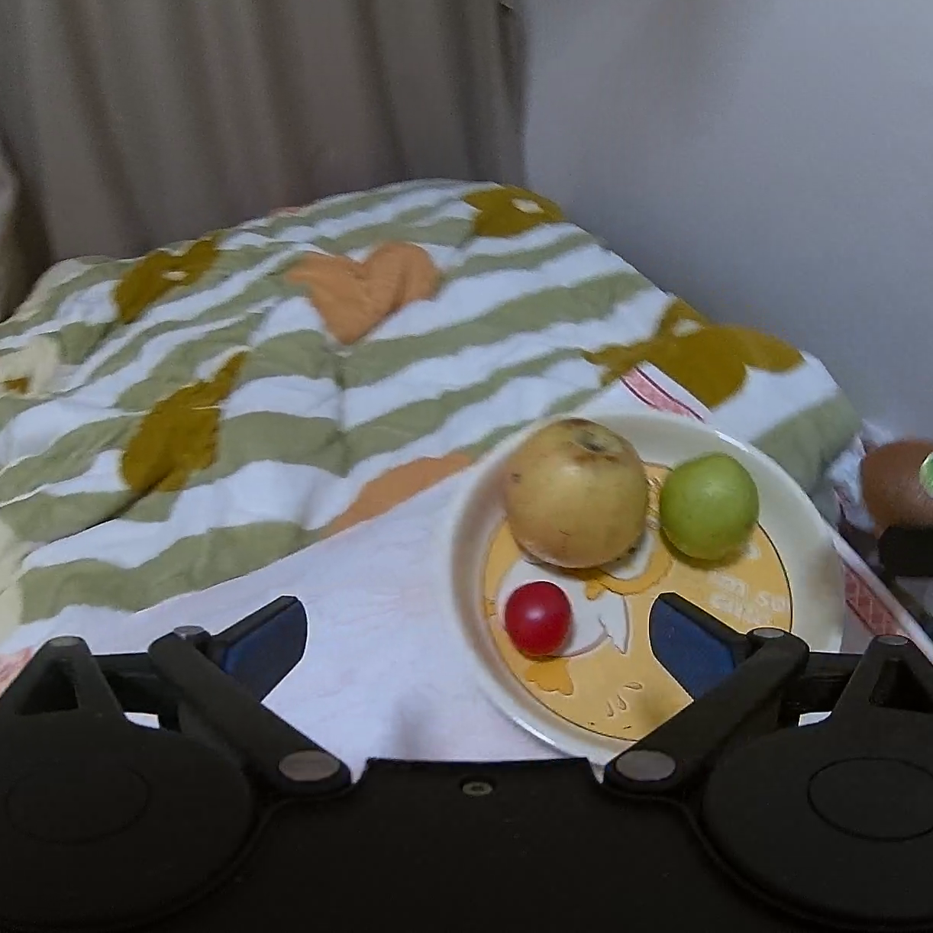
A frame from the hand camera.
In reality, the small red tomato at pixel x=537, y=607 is 3 centimetres wide.
